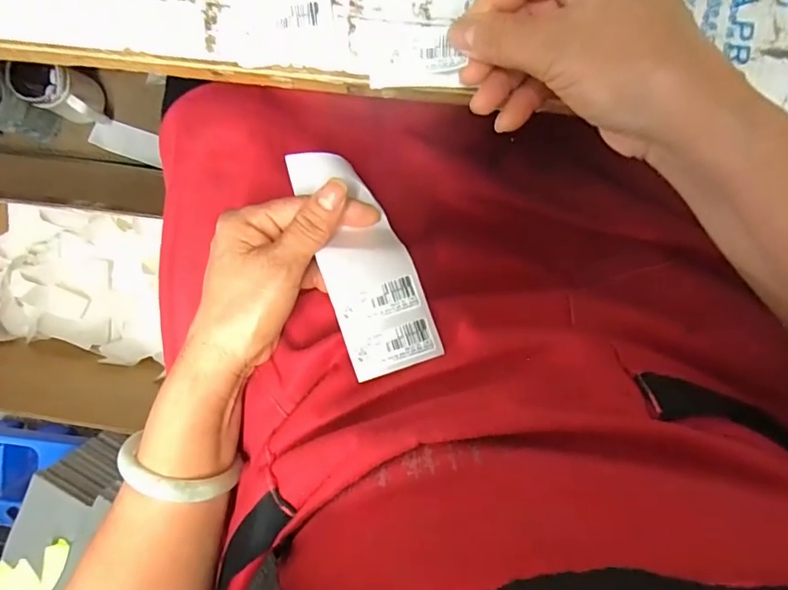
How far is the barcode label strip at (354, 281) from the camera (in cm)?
29.5
